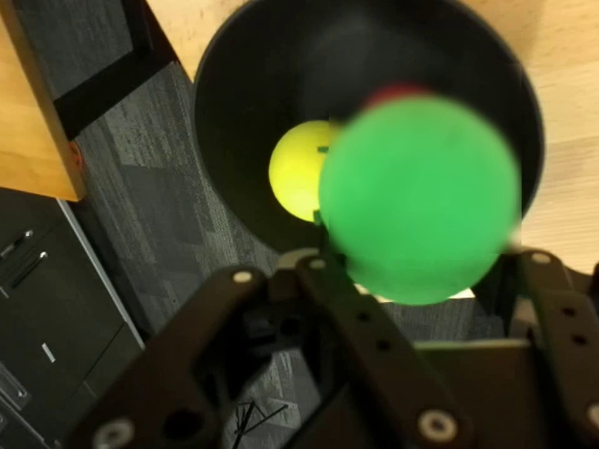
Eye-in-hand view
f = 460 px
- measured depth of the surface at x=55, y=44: 1.3 metres
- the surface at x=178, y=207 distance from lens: 1.5 metres
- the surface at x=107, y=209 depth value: 1.6 metres
